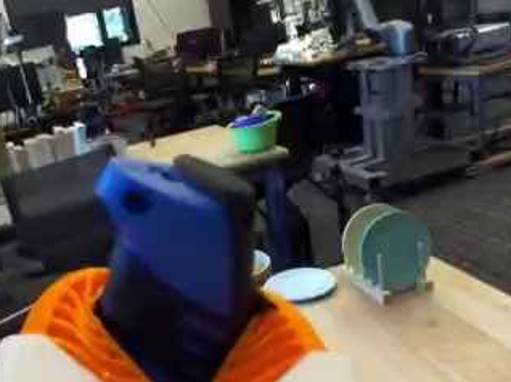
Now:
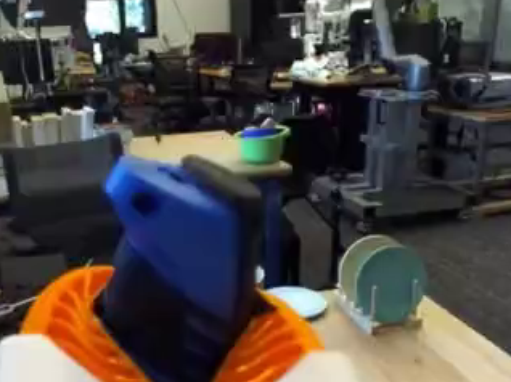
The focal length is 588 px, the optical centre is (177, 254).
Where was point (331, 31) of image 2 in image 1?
[311, 9]
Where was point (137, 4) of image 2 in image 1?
[116, 13]
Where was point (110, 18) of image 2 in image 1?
[91, 32]
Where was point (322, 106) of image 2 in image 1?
[312, 85]
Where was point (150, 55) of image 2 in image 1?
[135, 62]
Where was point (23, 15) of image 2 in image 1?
[3, 42]
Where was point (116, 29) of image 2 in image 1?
[98, 42]
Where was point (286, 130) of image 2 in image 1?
[278, 115]
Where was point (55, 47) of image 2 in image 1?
[40, 69]
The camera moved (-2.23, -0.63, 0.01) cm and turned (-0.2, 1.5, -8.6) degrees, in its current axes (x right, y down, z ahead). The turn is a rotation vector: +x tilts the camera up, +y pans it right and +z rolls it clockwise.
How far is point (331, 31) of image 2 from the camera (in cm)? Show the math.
Match in image 1: (311, 9)
Lens distortion: small
Corrected for the turn = (311, 9) rotated by (0.2, -1.5, 8.6) degrees = (330, 30)
Parallax in x = 330 − 331 = -1 px, too small to triangulate
Estimated depth ≈ 518.7 cm
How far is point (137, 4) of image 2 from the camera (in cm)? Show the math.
Match in image 1: (116, 13)
Lens distortion: small
Corrected for the turn = (116, 13) rotated by (0.2, -1.5, 8.6) degrees = (137, 2)
Parallax in y = 2 − 4 = -2 px, too small to triangulate
Estimated depth ≈ 580.2 cm
